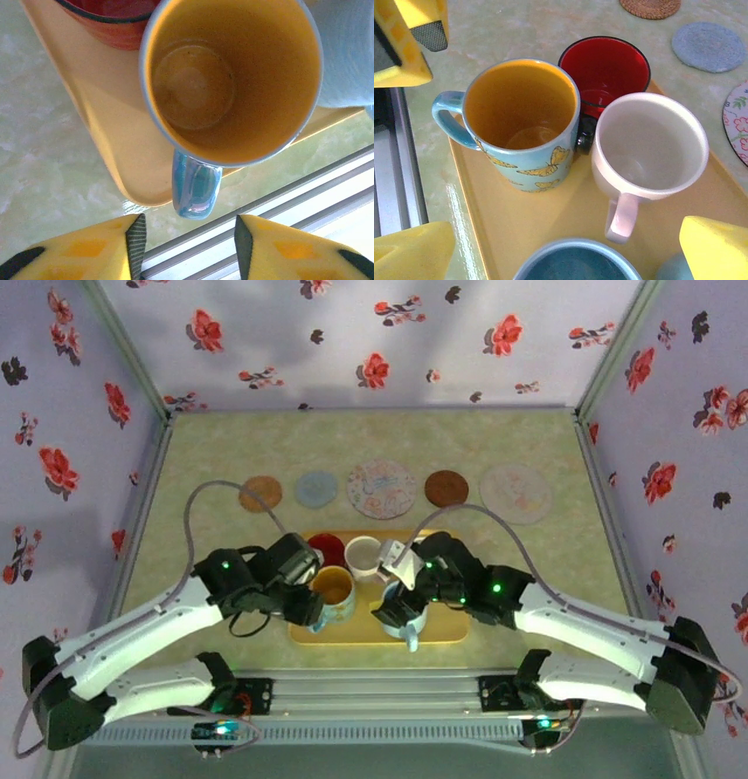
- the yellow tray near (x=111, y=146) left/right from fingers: left by 72 mm
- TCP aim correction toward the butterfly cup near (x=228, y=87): right by 34 mm and up by 11 mm
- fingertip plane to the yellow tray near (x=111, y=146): 108 mm
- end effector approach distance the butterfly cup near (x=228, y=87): 140 mm
